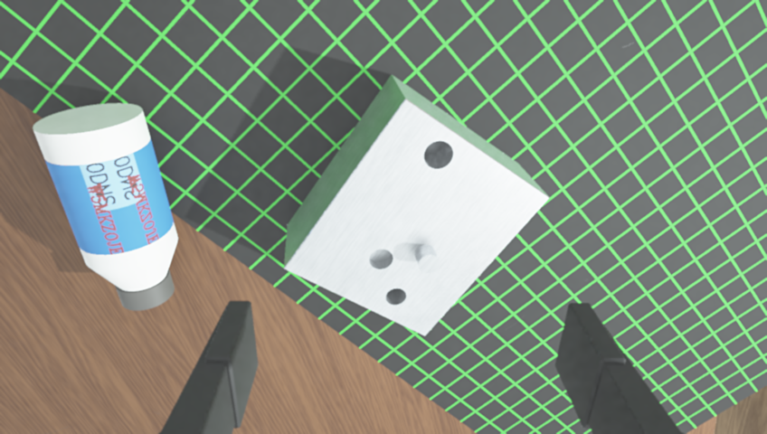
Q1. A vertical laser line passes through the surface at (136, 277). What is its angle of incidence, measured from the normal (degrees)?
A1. 32

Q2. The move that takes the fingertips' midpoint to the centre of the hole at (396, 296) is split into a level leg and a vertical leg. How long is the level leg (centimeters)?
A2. 10.0

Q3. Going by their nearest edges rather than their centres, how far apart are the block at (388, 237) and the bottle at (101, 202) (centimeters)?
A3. 6.2

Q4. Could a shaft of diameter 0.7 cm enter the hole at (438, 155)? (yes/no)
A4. Yes

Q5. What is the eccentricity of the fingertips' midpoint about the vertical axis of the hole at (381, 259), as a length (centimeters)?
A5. 7.1

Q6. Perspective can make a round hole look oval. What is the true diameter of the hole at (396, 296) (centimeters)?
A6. 1.2

